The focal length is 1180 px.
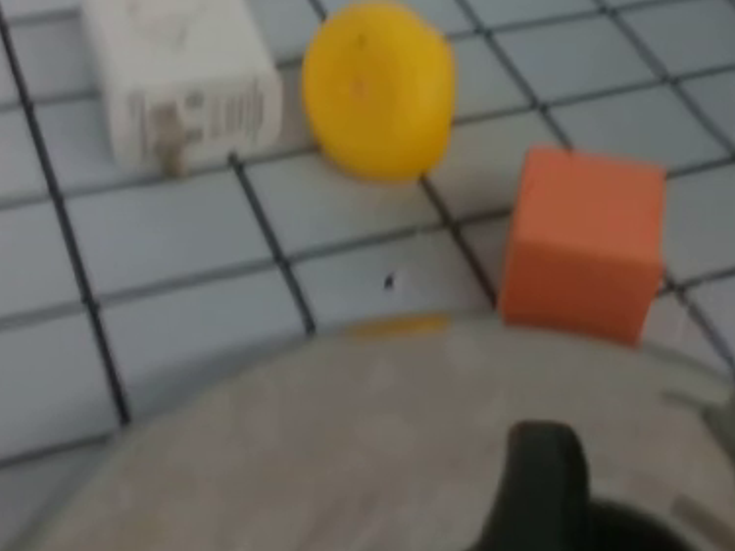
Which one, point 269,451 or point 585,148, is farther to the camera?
point 585,148

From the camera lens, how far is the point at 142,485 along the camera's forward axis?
0.25 meters

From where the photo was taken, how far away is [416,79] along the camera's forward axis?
31.3 centimetres

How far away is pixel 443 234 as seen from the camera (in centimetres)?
31.9

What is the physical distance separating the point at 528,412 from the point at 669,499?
0.04m

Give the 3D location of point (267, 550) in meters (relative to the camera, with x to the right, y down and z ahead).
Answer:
(-0.020, 0.055, 0.243)

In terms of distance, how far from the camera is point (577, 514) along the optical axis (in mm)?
92

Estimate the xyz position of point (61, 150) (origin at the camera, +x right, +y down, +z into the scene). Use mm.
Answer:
(-84, -35, 331)

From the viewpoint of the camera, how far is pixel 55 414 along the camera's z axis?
0.882 feet

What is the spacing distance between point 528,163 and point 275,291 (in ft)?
0.23

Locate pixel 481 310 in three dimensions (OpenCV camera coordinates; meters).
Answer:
(0.029, 0.009, 0.301)

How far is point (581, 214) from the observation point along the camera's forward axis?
27.9cm

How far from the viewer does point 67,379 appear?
276 millimetres

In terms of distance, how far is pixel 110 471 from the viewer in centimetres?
24.8

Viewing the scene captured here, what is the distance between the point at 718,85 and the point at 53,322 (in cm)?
22.2

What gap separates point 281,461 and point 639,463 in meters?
0.08

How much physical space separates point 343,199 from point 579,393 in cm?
9.3

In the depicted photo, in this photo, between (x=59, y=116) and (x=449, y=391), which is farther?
(x=59, y=116)

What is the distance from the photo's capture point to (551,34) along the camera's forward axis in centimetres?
39.3

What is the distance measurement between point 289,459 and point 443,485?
0.03m
